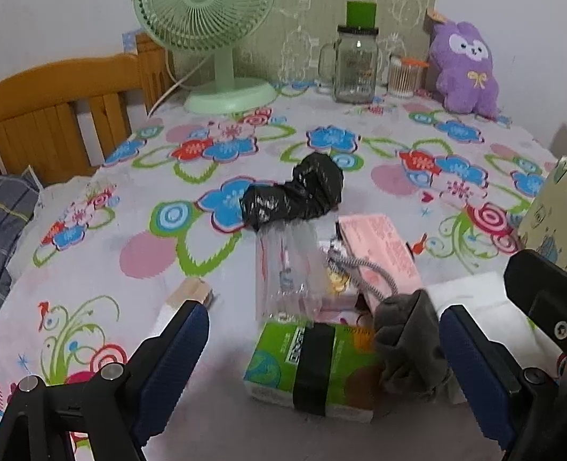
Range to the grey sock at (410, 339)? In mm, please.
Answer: 140
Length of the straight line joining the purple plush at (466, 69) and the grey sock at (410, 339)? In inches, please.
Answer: 22.1
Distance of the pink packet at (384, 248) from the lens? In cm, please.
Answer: 21.5
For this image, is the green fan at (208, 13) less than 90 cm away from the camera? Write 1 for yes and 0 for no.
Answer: 1
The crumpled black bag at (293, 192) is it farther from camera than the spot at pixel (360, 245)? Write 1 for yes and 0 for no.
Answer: 1
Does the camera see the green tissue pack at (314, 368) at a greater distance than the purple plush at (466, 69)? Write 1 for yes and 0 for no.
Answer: 0
